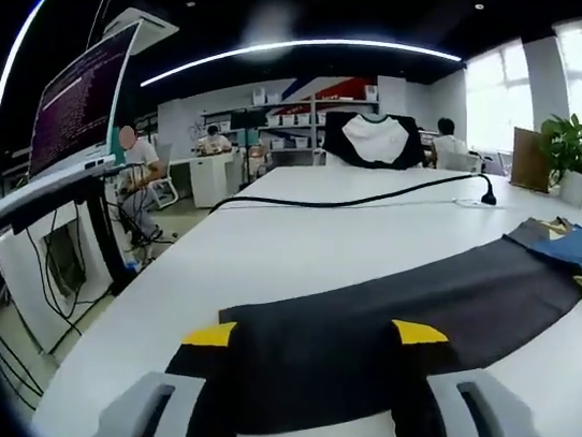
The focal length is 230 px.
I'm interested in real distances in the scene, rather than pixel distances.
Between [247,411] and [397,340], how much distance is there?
0.246 ft

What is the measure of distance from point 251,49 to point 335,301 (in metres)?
4.102

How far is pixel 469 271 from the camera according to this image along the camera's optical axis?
0.148m

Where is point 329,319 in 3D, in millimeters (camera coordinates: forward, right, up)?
(126, 22, -61)

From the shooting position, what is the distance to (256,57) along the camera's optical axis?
3.771m

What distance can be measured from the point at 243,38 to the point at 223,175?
2349mm

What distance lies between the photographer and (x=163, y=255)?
225 mm

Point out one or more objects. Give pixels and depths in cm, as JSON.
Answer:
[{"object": "white table", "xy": [289, 248], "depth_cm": 22.5}]

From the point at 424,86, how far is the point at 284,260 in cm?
584.4

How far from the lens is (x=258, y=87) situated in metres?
4.815

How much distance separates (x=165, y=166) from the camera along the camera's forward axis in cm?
181.7

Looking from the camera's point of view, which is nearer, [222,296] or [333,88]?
[222,296]

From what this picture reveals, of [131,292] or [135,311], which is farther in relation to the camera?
[131,292]

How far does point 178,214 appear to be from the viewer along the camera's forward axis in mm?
3158

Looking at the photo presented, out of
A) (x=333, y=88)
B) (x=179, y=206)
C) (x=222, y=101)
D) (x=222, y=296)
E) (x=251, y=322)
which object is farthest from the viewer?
(x=222, y=101)

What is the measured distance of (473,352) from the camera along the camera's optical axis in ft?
0.250

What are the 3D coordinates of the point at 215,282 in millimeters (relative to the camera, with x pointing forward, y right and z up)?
(174, -64, -52)

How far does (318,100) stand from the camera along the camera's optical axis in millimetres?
4524
